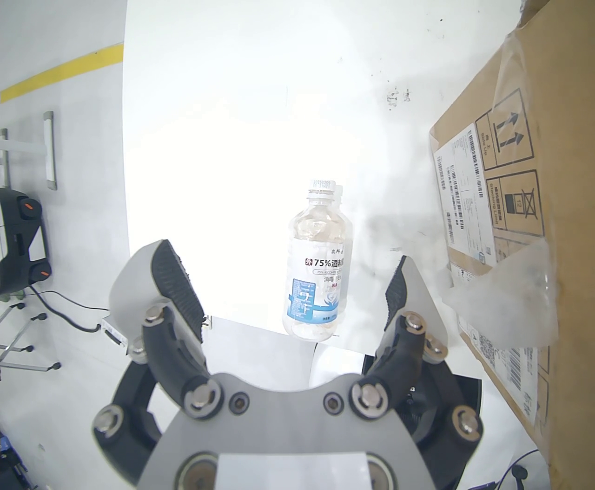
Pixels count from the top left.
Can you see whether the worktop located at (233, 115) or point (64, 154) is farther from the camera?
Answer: Point (64, 154)
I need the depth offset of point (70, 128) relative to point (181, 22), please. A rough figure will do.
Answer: 90 cm
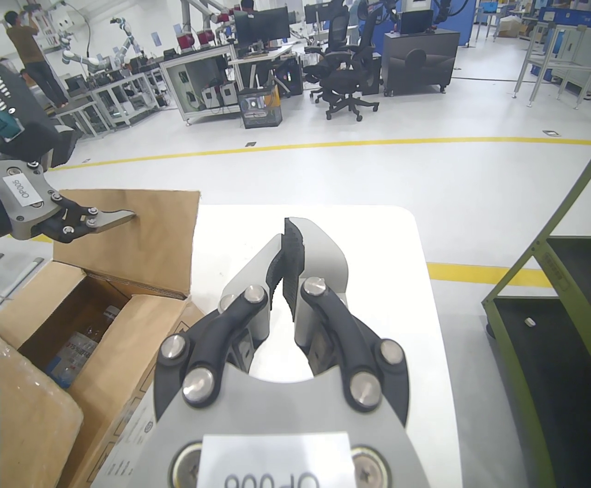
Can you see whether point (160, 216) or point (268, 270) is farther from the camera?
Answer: Point (160, 216)
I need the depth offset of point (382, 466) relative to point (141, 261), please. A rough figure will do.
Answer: -24 cm
